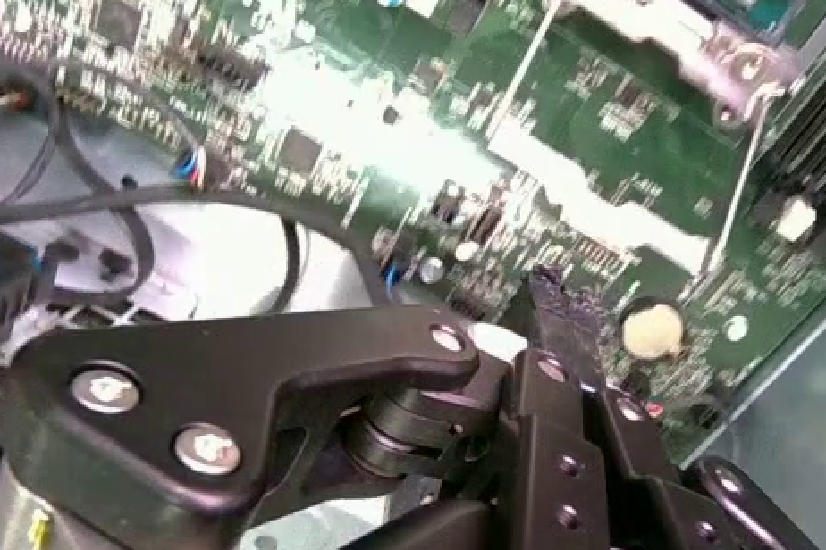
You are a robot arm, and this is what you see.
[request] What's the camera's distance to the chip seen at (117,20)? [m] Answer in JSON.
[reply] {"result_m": 0.196}
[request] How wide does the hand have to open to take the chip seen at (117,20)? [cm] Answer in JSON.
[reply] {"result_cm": 1.2}
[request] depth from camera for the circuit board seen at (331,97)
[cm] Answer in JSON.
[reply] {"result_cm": 20.3}
